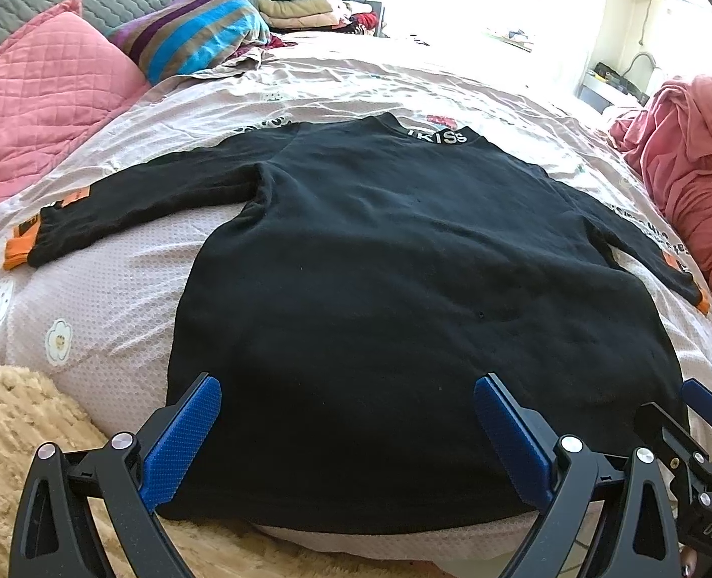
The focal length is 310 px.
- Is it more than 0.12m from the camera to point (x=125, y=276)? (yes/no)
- Yes
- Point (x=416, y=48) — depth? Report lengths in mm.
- About 1182mm
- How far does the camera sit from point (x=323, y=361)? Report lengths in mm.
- About 161mm
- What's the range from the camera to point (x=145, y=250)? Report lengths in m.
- About 0.206m
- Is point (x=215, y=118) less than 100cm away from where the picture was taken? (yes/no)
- Yes
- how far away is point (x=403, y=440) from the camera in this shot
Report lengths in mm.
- About 145mm
